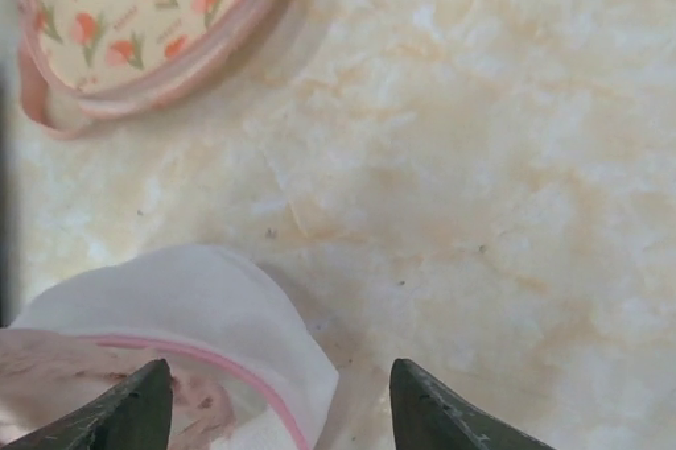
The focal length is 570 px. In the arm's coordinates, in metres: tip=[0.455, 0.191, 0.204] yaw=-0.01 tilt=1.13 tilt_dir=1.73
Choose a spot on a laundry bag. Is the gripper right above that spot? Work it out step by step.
Laundry bag: at (273, 380)
Spot straight below the gripper: (392, 399)
Gap right in the picture ≈ -0.042 m
Gap up in the picture ≈ 0.006 m
Picture right, in the arm's axes = (cos(yaw), sin(yaw)) = (cos(-0.01), sin(-0.01)) = (1.000, -0.010)
Picture up, in the arm's axes = (-sin(yaw), cos(yaw)) = (0.010, 1.000)
Move = gap right × picture right + gap up × picture up = -0.042 × (1.000, -0.010) + 0.006 × (0.010, 1.000) = (-0.042, 0.006) m
Goal = tip + move = (0.455, 0.191) + (-0.042, 0.006) = (0.413, 0.197) m
Distance to move = √((-0.042)² + 0.006²) = 0.042 m
Lined up (within 0.02 m)? 0.042 ≥ 0.02, so no
